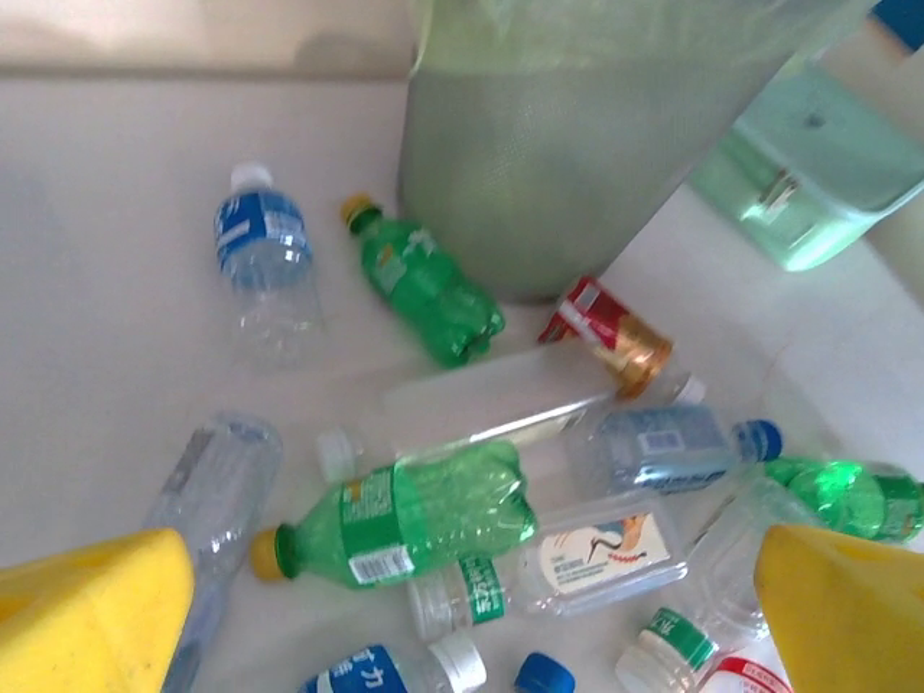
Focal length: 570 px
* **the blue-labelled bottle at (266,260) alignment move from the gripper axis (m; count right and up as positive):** -0.140, -0.045
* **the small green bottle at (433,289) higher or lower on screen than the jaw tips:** higher
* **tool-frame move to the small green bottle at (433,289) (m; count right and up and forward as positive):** -0.025, -0.069, 0.317
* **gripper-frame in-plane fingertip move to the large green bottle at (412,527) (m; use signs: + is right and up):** -0.030, -0.144
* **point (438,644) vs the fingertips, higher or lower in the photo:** lower
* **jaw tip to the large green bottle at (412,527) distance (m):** 0.217
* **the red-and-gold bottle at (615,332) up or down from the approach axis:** down
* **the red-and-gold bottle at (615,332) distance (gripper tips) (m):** 0.350
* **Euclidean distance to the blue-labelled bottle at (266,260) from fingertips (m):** 0.341
